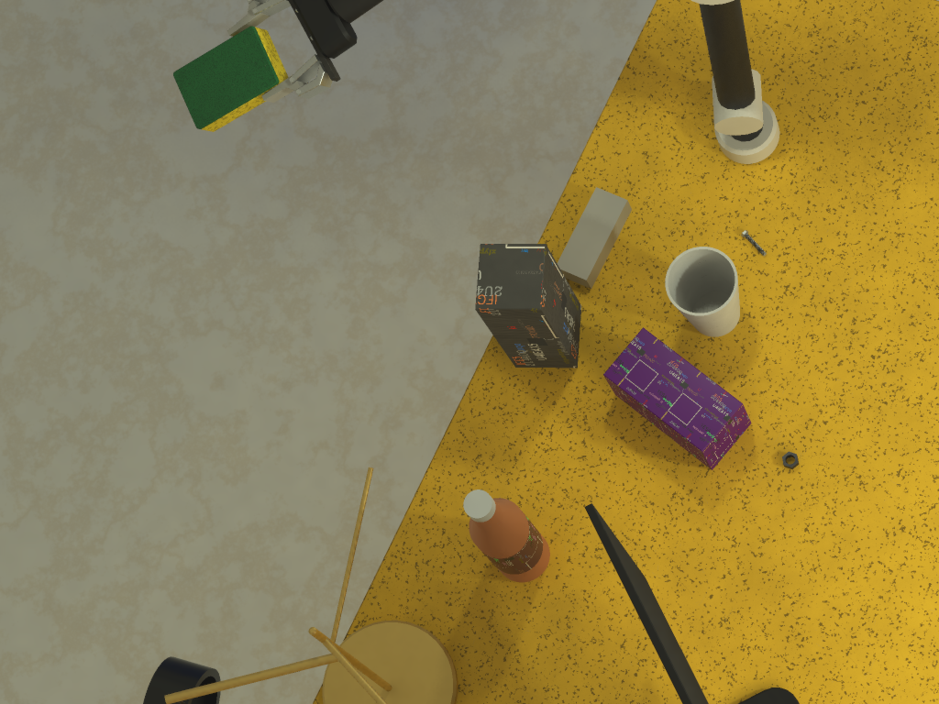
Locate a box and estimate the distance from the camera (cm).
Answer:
[678,398], 297.3 cm

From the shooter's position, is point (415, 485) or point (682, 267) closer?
point (682, 267)

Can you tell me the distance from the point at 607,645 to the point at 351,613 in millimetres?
884

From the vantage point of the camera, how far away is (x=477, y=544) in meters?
2.905

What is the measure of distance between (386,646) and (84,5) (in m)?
1.519

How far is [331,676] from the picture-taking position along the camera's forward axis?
9.948 ft

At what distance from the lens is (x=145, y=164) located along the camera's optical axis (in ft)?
13.423

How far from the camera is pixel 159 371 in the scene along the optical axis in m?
3.987

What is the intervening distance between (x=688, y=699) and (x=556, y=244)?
0.756m

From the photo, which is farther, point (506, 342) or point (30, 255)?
point (30, 255)

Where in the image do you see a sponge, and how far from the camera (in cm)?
[230,79], 290.4 cm

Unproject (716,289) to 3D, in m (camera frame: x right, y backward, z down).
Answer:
(0.273, -3.072, -0.069)

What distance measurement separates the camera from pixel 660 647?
2552 millimetres

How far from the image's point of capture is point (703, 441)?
2.952 m

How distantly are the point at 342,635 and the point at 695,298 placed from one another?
961mm

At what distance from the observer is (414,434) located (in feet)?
12.710

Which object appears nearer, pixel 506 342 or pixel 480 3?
pixel 506 342

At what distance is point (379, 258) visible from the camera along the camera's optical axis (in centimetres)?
396.5

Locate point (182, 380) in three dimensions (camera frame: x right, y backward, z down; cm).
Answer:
(-40.9, -397.5, 4.1)
